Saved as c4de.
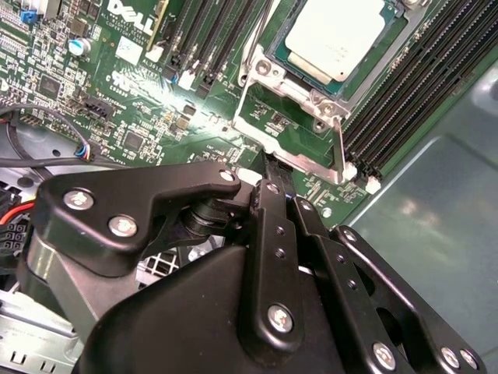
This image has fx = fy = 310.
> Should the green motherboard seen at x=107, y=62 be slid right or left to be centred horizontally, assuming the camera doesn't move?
right
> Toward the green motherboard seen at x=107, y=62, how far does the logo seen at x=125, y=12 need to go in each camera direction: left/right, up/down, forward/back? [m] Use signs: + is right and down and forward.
-0.02, +0.02, +0.01
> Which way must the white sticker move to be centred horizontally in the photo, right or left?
right
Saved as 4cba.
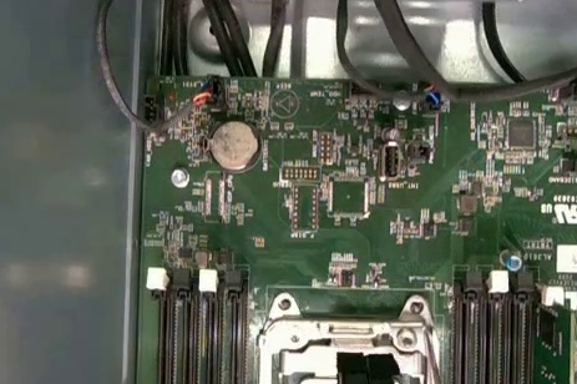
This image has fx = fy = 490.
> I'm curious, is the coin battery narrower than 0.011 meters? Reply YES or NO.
NO
